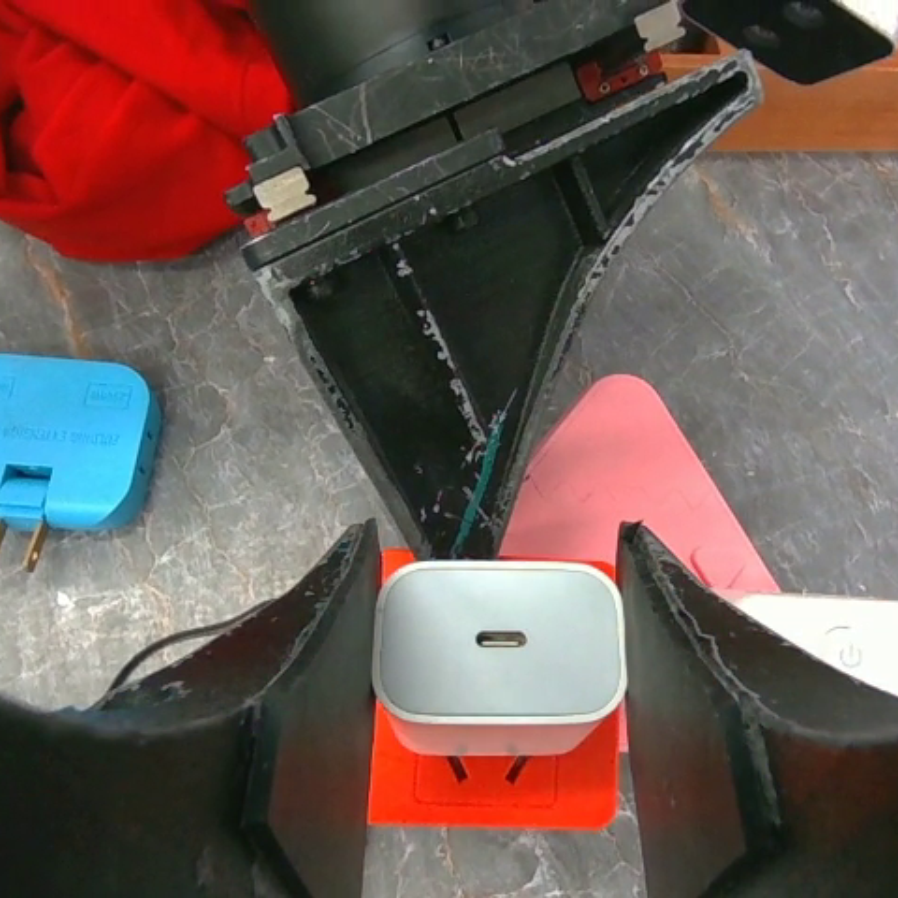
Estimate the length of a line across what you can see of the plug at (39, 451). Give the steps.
True size ≈ 7.2 cm
Opposite edges: (30, 571), (47, 359)
Size in pixels = √((47 − 30)² + (571 − 359)²) = 213 px
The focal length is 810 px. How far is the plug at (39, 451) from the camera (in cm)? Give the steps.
Distance = focal length × true size ÷ size in pixels = 810 × 7.2 ÷ 213 = 27.4 cm
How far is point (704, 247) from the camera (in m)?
0.35
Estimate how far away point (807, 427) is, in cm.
32.0
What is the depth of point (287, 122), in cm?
13.8
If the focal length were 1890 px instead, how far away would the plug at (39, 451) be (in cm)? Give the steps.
Distance = focal length × true size ÷ size in pixels = 1890 × 7.2 ÷ 213 = 63.9 cm
